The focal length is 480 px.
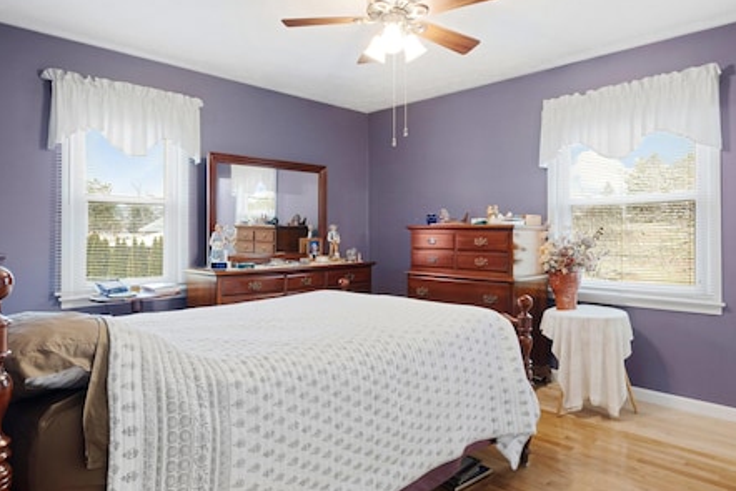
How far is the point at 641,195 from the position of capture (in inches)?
132

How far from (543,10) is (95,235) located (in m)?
3.39

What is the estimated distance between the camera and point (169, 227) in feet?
13.0

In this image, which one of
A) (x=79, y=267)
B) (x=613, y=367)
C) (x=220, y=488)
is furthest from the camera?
(x=79, y=267)

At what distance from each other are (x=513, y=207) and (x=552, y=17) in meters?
1.60

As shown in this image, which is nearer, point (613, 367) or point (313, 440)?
point (313, 440)

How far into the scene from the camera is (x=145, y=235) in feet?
12.7

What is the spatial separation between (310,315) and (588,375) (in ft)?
6.46

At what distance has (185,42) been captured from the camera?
137 inches

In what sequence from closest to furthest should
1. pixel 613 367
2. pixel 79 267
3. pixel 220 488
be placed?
pixel 220 488 → pixel 613 367 → pixel 79 267

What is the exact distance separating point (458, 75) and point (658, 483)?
325 cm

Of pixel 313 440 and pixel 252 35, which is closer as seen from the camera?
pixel 313 440

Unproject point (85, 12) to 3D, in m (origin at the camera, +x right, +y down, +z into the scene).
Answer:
(-1.69, -1.41, 3.04)

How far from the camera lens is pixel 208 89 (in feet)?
13.5

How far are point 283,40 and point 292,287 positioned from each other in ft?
6.23

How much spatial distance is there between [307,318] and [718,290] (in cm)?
267

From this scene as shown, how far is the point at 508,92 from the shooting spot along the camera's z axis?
4.08m

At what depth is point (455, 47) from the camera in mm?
2627

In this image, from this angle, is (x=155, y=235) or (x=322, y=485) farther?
(x=155, y=235)

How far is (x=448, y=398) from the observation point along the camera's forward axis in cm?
188

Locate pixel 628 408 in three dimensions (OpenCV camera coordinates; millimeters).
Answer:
(1793, 1116, 3155)

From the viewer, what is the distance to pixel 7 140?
324cm

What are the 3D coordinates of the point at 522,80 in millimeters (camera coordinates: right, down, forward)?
(1328, -1409, 3982)
